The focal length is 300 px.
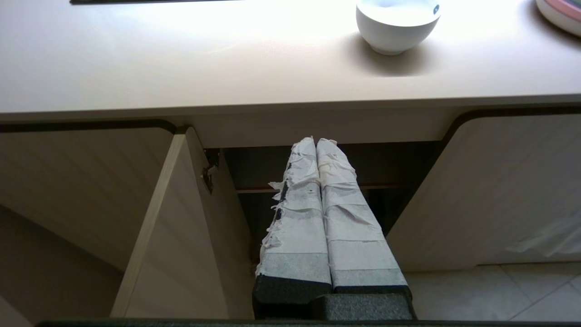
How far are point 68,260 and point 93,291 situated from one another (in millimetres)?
161

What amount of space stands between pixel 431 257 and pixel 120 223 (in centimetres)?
92.6

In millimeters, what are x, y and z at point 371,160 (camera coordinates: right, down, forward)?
(219, -18, 790)

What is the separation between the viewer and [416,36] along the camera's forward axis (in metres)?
0.384

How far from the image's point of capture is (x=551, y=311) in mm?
1047

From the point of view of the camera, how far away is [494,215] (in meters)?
0.707

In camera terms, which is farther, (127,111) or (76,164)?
(76,164)

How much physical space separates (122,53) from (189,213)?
0.888 feet

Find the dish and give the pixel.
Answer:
(397, 24)

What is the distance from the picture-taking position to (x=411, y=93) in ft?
1.295

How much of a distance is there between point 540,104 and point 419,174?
209 mm

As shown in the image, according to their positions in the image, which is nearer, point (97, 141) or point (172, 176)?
point (172, 176)

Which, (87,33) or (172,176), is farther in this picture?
(87,33)

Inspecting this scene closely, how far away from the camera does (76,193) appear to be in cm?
56.3

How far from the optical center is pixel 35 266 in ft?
2.342

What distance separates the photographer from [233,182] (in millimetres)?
798

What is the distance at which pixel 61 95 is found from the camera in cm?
40.3

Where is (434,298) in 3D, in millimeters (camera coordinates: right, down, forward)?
(536, 487, 1083)
